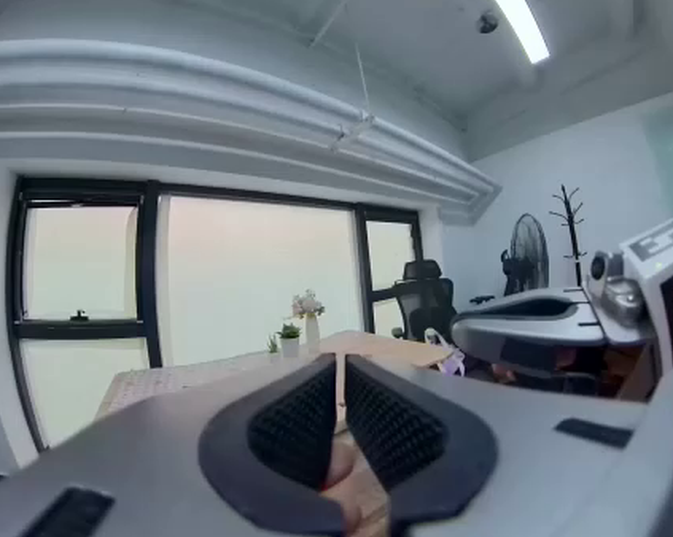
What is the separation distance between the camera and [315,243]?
2045 mm

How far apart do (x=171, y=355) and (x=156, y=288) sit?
0.45 metres

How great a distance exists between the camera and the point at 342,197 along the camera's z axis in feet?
6.71

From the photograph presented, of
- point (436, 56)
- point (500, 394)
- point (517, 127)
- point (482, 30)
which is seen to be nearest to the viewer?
point (500, 394)

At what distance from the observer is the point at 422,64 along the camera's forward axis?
2.02 metres

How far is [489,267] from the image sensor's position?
2.93 m

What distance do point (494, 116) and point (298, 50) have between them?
286.8 cm

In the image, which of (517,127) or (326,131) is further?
(517,127)

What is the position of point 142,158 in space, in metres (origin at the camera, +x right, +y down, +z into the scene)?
(-1.064, -0.568, 1.010)

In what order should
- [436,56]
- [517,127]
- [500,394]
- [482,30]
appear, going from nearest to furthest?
[500,394]
[482,30]
[436,56]
[517,127]

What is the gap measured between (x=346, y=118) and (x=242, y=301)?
1388 mm

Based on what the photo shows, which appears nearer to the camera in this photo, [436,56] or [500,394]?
[500,394]

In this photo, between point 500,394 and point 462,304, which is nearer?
point 500,394

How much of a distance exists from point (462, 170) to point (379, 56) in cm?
151.8

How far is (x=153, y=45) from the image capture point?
0.88 metres

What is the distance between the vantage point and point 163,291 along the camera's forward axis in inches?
53.17

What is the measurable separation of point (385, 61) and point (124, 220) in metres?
2.82

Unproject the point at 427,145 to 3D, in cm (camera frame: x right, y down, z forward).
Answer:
(70.4, -93.8, 162.5)

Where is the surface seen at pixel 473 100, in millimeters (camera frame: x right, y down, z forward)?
(1975, -2349, 2636)

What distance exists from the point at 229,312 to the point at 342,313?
97.2 centimetres

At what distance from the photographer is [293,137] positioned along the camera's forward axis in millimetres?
1353

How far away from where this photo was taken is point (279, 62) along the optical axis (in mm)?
1412

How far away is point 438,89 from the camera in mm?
2450
